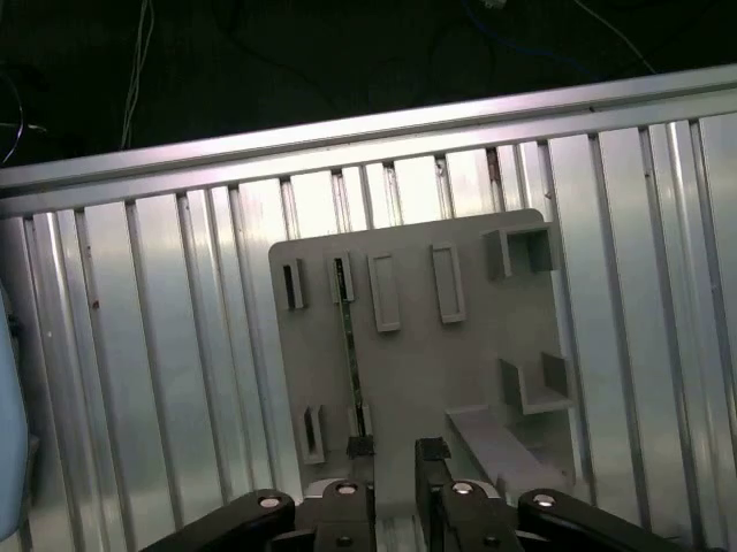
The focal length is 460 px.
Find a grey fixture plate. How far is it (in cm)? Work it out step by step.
Pixel: (435, 338)
Opposite edges: (288, 384), (559, 349)
Apparent span = sqrt((559 - 288)^2 + (384 - 349)^2) = 273 px
Actual span: about 20.5 cm
Depth = focal length * actual span / apparent span = 460 * 20.5 / 273 = 34.5 cm
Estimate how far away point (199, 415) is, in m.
0.348
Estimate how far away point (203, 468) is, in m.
0.349
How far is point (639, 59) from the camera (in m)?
1.157
